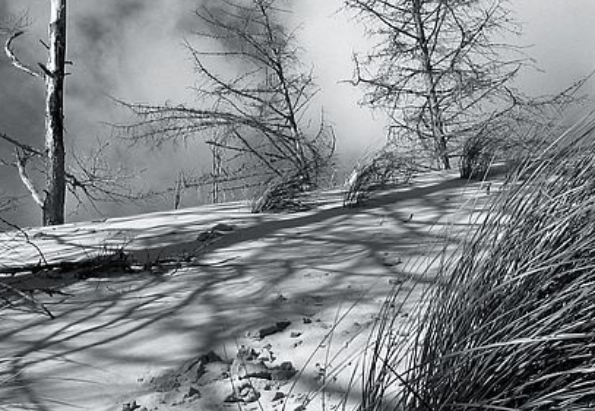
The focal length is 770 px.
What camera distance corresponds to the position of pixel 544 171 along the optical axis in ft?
7.48

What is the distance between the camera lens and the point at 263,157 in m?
14.3

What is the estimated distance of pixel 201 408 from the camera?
2535 millimetres

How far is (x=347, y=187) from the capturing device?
6490 mm

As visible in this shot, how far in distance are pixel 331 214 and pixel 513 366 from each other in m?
3.60

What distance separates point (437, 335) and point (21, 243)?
4168mm

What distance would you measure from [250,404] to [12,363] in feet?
3.47

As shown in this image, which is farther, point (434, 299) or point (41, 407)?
point (41, 407)

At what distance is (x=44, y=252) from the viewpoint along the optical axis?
16.7ft

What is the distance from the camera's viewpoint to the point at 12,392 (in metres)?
2.70

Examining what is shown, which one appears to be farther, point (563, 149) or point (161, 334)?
point (161, 334)

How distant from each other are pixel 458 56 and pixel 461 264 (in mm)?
11428

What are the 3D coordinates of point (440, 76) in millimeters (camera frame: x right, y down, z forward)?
(2361, -2131, 12891)

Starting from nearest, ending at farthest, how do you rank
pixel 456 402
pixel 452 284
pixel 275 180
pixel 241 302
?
1. pixel 456 402
2. pixel 452 284
3. pixel 241 302
4. pixel 275 180

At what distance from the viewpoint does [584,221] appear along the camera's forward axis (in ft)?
6.58

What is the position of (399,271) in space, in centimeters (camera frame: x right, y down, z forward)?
(46, 30, 353)

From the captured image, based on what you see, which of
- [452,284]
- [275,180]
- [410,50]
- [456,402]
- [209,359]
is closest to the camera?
[456,402]

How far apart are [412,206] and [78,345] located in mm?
2707

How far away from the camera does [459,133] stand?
39.5ft

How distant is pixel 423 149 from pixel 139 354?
6.93m

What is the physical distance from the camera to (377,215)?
16.3 feet

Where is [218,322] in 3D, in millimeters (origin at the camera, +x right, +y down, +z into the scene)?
(-327, 481, 3183)

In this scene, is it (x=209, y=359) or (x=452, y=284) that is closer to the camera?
(x=452, y=284)
